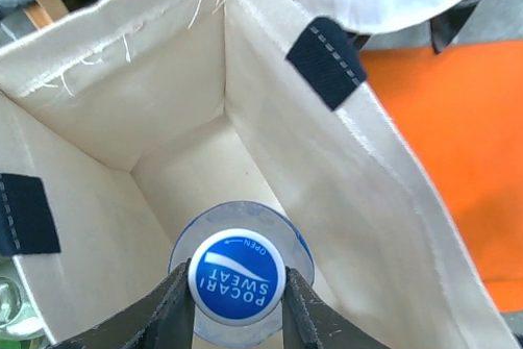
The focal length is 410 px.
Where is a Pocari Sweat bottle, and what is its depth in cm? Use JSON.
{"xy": [240, 244], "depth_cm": 12.6}
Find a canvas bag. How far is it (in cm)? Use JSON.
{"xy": [174, 99], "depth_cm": 32.1}
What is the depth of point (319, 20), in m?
0.185
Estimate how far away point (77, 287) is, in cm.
20.0
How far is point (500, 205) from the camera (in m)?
0.414
